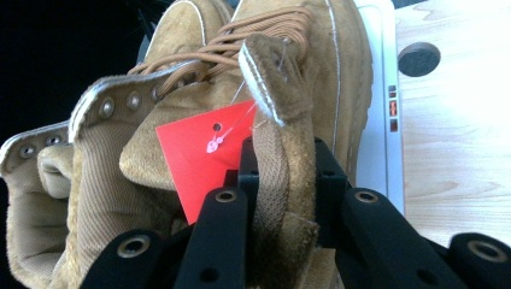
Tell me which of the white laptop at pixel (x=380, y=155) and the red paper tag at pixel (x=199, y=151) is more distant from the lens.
The white laptop.
